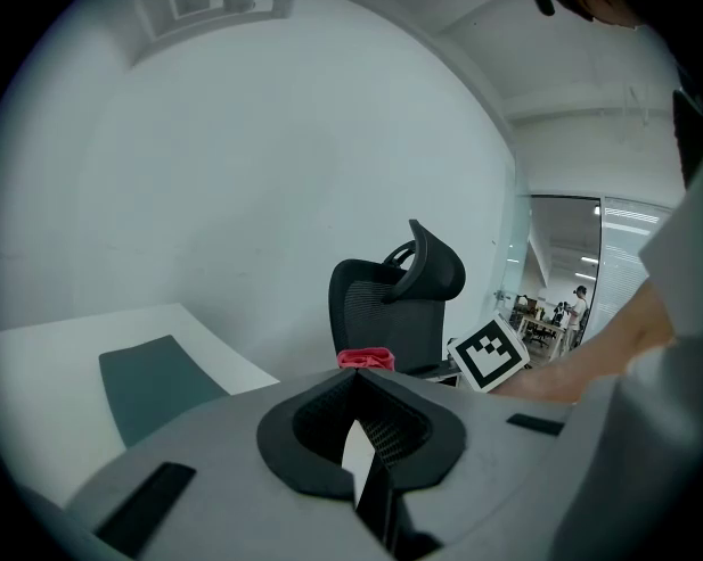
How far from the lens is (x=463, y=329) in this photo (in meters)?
1.150

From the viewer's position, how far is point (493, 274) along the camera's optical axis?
48.03 inches

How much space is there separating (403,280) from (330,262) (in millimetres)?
374

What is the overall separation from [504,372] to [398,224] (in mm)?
655

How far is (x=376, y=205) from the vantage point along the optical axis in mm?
628

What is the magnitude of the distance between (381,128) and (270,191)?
0.523 meters

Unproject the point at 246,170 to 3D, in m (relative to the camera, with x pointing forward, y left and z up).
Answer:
(0.418, 0.313, 0.331)

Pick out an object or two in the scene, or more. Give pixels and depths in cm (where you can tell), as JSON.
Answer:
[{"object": "cloth", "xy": [364, 359], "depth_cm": 21.1}, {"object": "chair", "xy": [393, 307]}]

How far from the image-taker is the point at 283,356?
57.6cm

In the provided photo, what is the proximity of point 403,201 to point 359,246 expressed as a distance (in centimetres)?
28.9

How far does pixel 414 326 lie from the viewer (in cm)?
42.6

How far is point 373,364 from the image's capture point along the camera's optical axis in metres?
0.207

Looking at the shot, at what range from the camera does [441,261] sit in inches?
16.62

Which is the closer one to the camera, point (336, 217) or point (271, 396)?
point (271, 396)

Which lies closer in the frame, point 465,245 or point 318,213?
point 318,213

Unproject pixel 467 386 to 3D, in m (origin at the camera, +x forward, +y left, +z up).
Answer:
(0.140, -0.120, -0.110)

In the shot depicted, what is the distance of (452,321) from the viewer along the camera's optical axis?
1042mm

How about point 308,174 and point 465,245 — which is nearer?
point 308,174
